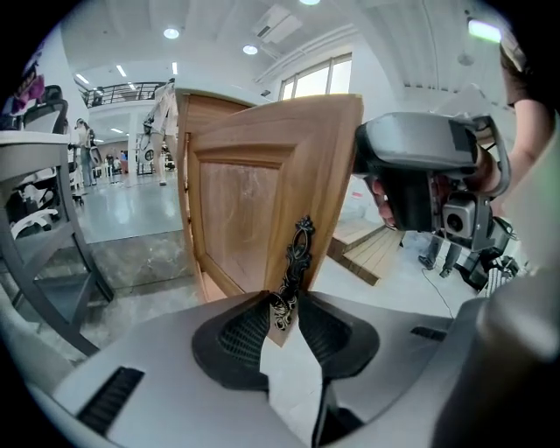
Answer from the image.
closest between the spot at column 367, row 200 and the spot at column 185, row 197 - the spot at column 185, row 197
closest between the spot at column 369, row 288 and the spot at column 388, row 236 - the spot at column 369, row 288
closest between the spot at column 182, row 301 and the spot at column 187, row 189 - the spot at column 187, row 189
